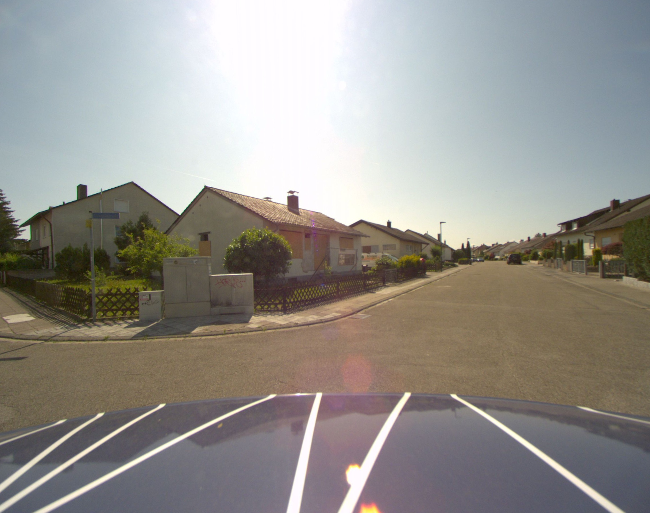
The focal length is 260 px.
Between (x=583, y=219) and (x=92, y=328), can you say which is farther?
(x=583, y=219)

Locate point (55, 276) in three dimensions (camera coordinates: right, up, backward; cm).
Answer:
(-2137, -158, -2021)

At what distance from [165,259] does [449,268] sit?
106ft

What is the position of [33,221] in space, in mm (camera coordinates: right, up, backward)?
(-29496, 3543, -25896)

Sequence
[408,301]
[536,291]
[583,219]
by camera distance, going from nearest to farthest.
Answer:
1. [408,301]
2. [536,291]
3. [583,219]

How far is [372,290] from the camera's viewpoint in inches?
506

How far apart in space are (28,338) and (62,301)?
2468 mm

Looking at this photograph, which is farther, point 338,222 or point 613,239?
point 613,239

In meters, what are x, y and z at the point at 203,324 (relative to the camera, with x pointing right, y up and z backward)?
(-3.13, -1.74, -6.62)

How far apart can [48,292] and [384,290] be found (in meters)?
13.3

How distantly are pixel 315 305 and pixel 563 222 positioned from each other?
56430 mm

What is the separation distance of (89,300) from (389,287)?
41.1 ft

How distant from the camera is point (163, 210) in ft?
99.0

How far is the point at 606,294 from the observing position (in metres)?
11.1

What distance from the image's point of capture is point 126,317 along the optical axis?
7136 millimetres

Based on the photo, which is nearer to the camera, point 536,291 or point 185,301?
point 185,301

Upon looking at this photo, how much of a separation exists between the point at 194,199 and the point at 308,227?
7.32 meters

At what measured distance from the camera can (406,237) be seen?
35950 millimetres

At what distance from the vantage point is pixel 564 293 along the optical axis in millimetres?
11662

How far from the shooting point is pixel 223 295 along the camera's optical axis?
6.94 m

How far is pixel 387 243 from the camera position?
33.4m

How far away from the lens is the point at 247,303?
7.02m

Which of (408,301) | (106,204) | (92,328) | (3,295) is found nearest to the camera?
(92,328)
